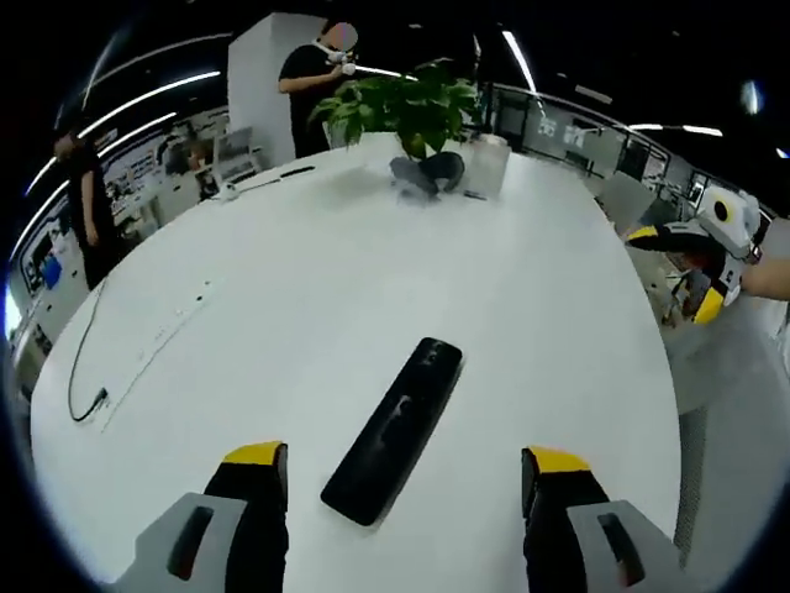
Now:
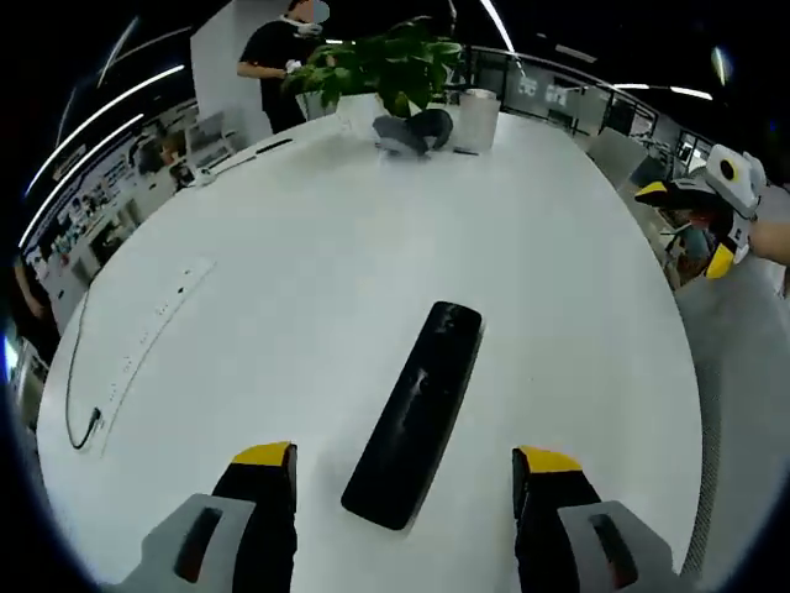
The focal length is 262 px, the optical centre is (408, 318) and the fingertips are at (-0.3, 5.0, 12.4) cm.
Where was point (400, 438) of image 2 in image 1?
[377, 449]
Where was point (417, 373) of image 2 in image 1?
[399, 397]
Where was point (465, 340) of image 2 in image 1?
[445, 373]
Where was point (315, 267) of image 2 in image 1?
[322, 294]
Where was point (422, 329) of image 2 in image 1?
[408, 360]
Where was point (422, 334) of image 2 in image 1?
[408, 364]
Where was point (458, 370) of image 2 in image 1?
[436, 398]
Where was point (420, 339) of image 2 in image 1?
[405, 368]
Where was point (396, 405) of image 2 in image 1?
[378, 422]
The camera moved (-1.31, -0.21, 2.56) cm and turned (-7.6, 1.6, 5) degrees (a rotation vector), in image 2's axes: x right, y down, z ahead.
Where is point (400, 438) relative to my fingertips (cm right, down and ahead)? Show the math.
Match in image 1: (377, 449)
Lens distortion: too large to triangulate
Depth by eye ≈ 13.4 cm
Right of the camera ≈ -0.5 cm
Down from the camera ≈ 6.6 cm
From the fingertips = (right, down, depth) − fingertips = (-0.5, 6.6, 13.4) − (-0.3, 5.0, 12.4) = (-0.2, 1.6, 1.0) cm
If I closed now, would that point be between the fingertips? maybe
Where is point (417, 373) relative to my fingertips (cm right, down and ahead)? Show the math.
Match in image 1: (399, 397)
Lens distortion: small
With the camera's turn undone = (399, 397) rotated by (7.6, -1.6, -5) degrees = (397, 361)
Parallax in x = 397 − 417 = -20 px
Pixels from centre = 397 − 408 = -11 px
Depth = (focal length × move right − pixels from centre × move ahead) ÷ parallax = (262 × (-1.31) − (-11) × 2.56) ÷ (-20) = (-343.22 − (-28.16)) ÷ (-20) = -315.06 ÷ (-20) = 15.8 cm
Right of the camera = (x − centre x) × depth ÷ focal length = (417 − 408) × 15.8 ÷ 262 = 0.5 cm
Down from the camera = (y − centre y) × depth ÷ focal length = (373 − 318) × 15.8 ÷ 262 = 3.3 cm
From the fingertips = (right, down, depth) − fingertips = (0.5, 3.3, 15.8) − (-0.3, 5.0, 12.4) = (0.8, -1.7, 3.4) cm
If I closed now, would that point be between the fingertips? no
